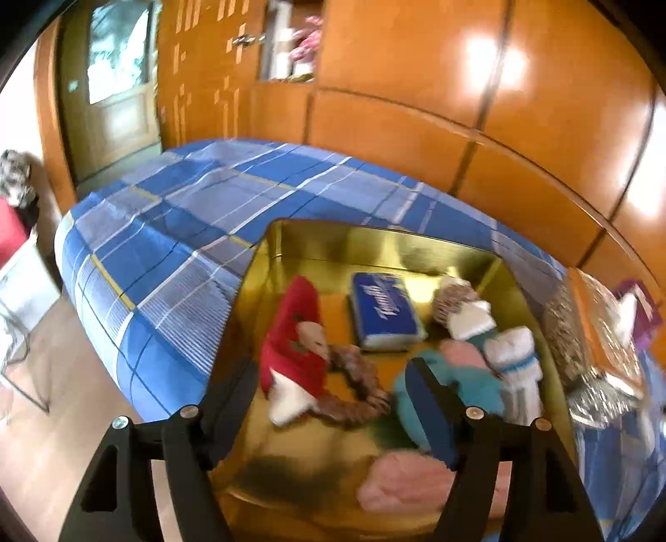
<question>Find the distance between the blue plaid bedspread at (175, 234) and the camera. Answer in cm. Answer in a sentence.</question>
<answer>The depth of the blue plaid bedspread at (175, 234) is 30 centimetres.</answer>
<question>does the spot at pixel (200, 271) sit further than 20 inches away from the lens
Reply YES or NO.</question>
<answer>NO</answer>
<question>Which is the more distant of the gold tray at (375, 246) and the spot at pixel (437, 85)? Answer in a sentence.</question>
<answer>As for the gold tray at (375, 246) and the spot at pixel (437, 85), the farther away is the spot at pixel (437, 85).</answer>
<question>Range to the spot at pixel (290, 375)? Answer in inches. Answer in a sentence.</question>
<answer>In camera coordinates, the spot at pixel (290, 375) has a depth of 6 inches.</answer>
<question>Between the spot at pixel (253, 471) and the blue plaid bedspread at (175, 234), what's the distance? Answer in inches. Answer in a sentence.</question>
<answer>A straight line from the spot at pixel (253, 471) to the blue plaid bedspread at (175, 234) would be 12 inches long.</answer>
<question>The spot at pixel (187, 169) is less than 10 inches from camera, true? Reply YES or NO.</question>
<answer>NO</answer>
